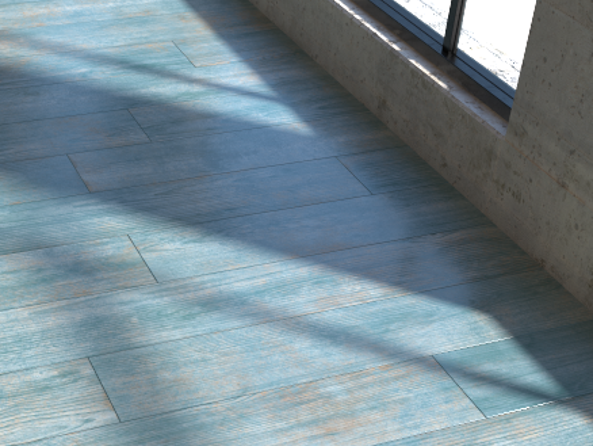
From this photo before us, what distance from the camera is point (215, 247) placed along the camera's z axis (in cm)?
217

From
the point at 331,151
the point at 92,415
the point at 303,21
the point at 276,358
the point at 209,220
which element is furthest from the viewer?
the point at 303,21

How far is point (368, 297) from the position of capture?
2086 mm

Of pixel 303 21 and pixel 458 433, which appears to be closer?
pixel 458 433

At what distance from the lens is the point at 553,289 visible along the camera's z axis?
217cm

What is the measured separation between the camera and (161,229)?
7.22ft

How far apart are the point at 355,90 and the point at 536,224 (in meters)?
0.68

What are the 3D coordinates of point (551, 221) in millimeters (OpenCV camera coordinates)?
(449, -2, 2183)

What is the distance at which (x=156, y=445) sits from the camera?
67.4 inches

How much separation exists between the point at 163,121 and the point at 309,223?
0.48 meters

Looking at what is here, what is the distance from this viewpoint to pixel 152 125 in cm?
255

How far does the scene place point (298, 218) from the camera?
7.49 ft

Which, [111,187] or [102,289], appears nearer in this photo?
[102,289]

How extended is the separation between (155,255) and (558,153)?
2.38ft

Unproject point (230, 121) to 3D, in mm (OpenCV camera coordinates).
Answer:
(-143, -219, 2596)

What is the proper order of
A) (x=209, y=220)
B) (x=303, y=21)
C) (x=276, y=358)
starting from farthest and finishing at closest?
(x=303, y=21)
(x=209, y=220)
(x=276, y=358)

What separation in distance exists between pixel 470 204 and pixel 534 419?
0.63 metres

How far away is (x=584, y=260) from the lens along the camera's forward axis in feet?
6.95

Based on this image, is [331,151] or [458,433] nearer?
[458,433]

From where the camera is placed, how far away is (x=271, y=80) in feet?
9.16

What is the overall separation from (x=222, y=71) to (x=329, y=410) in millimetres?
1197

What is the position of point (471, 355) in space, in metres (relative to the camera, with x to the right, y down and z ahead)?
(0.28, 0.22, 1.98)

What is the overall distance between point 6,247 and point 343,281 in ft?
1.97
